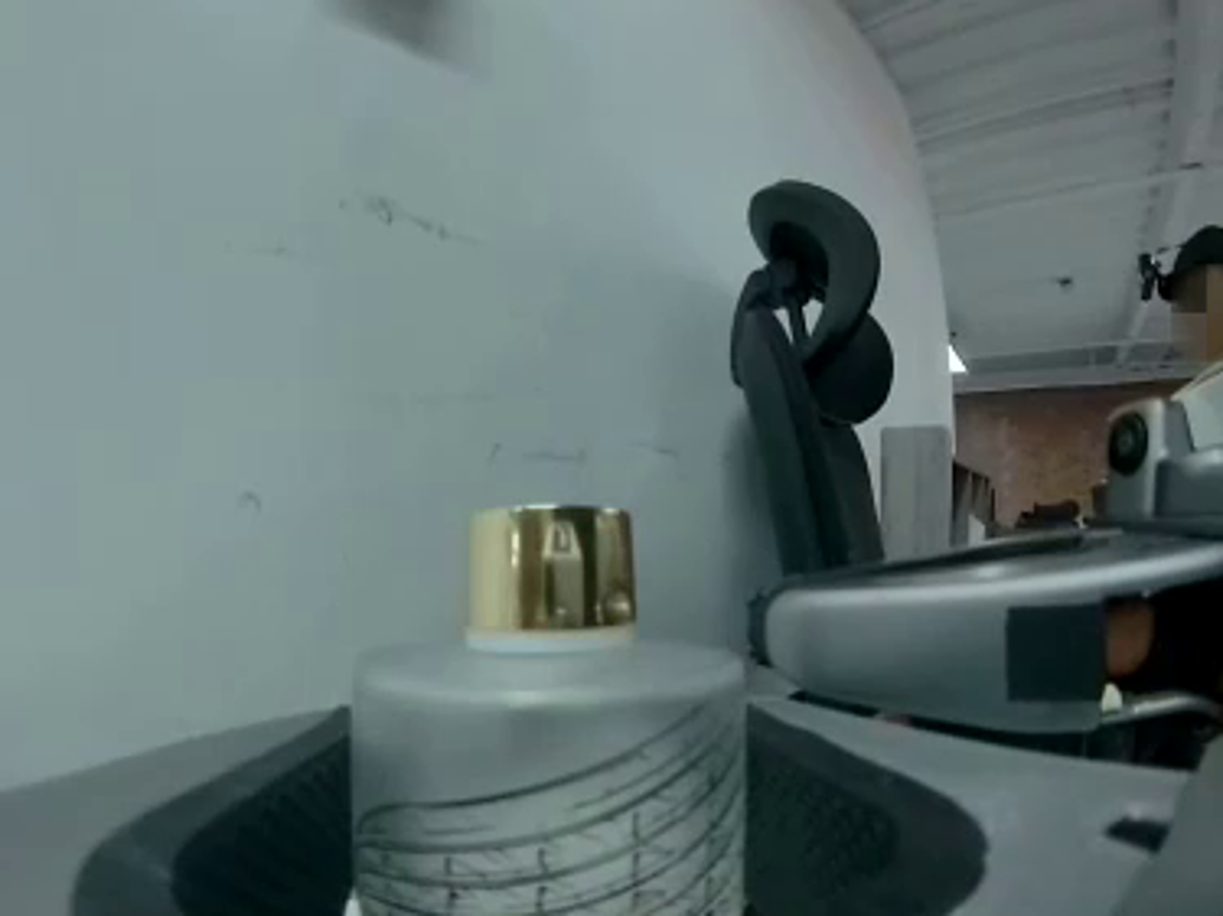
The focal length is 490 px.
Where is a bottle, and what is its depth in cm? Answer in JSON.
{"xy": [552, 875], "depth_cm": 5.6}
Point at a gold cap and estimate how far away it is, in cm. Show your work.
Location: (552, 568)
Opposite edges: (551, 506), (551, 630)
Size in the image = 630 − 506 = 124 px
Actual size ≈ 1.9 cm
Depth = focal length × actual size ÷ size in the image = 490 × 1.9 ÷ 124 = 7.5 cm
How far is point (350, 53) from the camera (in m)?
0.246
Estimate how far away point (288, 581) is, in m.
0.253
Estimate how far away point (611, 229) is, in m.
0.383
